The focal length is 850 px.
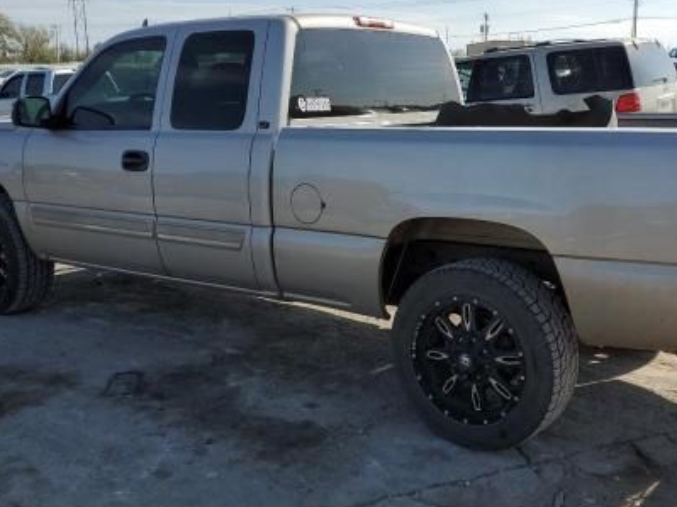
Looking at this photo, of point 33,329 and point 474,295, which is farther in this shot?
point 33,329

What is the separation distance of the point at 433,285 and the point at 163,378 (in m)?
1.82

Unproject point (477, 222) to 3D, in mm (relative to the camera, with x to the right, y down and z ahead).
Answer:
(620, -136, 3756)

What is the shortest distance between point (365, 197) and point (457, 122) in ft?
3.35

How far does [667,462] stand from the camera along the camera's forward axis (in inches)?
146

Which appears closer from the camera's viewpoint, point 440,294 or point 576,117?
point 440,294

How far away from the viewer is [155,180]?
15.9 feet

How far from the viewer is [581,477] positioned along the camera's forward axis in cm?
358

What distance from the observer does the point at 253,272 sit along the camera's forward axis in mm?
4500

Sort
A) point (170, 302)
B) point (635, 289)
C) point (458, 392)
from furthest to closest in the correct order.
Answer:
point (170, 302)
point (458, 392)
point (635, 289)

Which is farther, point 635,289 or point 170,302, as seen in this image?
point 170,302

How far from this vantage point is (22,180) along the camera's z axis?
5718mm

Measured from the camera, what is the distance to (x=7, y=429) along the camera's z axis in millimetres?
4203

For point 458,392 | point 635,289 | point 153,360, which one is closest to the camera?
point 635,289

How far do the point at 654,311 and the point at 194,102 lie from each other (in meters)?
2.72

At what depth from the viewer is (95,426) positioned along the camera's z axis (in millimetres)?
4219

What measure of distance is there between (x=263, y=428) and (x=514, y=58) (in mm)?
8332

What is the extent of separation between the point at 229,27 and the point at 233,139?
2.17 ft

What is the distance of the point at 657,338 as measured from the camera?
3317mm

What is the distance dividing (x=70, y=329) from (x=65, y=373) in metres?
0.87

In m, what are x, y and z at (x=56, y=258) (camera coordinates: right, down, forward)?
(-1.84, 0.03, 5.73)

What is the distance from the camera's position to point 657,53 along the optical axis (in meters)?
10.9

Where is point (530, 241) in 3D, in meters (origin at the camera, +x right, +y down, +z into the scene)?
(0.84, -0.05, 3.66)
